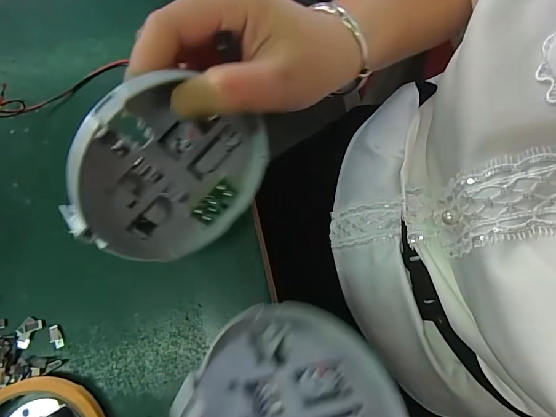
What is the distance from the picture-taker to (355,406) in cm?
18.2

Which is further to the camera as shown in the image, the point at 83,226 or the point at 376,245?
the point at 376,245

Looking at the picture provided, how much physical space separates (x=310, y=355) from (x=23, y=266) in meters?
0.213

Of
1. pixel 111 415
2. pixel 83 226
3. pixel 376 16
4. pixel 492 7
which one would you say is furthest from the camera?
pixel 376 16

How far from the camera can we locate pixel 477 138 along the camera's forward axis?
18.6 cm

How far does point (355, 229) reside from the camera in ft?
1.081

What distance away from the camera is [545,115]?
16.9cm

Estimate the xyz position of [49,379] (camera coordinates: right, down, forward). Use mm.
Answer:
(-148, 110, 231)

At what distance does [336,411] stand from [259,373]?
0.141 ft

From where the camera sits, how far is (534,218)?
6.84 inches

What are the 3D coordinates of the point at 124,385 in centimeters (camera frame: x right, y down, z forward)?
(-10.2, 11.7, 23.7)

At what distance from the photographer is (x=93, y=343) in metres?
0.243

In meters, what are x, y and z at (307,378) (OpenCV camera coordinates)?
(0.014, 0.084, 0.177)

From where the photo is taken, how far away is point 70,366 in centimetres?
23.8

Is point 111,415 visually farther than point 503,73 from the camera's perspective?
Yes

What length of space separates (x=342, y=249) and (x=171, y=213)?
0.615 feet

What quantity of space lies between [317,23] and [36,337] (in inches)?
10.75

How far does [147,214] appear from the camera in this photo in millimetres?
198

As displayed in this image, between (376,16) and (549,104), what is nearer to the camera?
(549,104)

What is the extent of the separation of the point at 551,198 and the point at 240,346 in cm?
17.1

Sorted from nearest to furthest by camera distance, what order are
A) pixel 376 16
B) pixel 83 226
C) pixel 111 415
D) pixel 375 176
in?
pixel 83 226 < pixel 111 415 < pixel 376 16 < pixel 375 176

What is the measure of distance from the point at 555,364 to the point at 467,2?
258 mm

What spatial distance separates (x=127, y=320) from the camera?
0.248 metres
